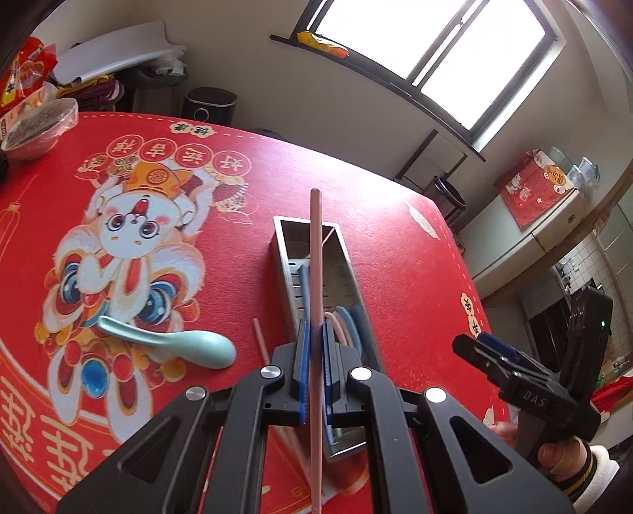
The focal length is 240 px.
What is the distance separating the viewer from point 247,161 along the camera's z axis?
412 mm

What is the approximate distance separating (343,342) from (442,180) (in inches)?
53.40

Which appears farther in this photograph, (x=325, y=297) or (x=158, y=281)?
(x=325, y=297)

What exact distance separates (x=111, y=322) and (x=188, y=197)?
207 mm

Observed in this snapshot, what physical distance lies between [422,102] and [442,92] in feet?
0.62

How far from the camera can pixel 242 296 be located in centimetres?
26.9

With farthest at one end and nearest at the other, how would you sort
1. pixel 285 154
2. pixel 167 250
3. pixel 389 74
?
pixel 389 74
pixel 285 154
pixel 167 250

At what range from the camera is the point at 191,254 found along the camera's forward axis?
0.27m

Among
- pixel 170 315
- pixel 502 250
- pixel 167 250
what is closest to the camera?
pixel 170 315

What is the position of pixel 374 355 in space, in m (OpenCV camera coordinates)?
(0.067, 0.104, 0.255)

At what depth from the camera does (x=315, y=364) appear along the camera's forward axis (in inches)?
4.33

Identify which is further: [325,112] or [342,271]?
[325,112]

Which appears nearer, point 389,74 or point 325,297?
point 325,297

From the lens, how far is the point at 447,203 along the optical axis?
1.17 m

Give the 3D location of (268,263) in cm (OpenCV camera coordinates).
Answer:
(-5.9, 0.0, 31.0)

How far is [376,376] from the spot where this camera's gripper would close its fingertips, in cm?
5.7

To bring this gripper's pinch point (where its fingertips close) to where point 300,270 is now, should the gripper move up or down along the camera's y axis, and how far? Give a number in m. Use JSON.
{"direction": "up", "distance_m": 0.025}

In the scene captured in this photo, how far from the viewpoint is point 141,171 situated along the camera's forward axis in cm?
29.4

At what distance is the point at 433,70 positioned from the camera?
0.93 metres

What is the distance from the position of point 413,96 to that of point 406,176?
0.55 m

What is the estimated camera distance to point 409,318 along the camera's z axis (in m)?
0.36

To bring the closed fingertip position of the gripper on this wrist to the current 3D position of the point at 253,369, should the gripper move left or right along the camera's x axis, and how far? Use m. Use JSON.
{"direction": "left", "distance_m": 0.063}

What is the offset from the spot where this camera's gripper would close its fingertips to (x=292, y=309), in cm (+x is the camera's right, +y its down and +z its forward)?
(-2.2, 1.2, 11.1)

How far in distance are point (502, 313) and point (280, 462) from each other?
2.93 m

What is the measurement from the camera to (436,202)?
3.952 feet

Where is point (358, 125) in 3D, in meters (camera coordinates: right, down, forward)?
(0.236, -0.740, 1.152)

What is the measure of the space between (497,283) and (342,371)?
83.39 inches
